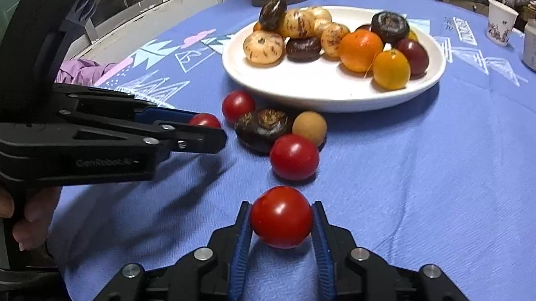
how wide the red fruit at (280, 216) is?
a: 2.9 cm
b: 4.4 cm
a
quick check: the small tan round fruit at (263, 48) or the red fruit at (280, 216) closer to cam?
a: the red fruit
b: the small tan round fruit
a
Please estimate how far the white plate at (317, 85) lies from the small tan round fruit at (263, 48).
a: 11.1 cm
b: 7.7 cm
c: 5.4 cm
b
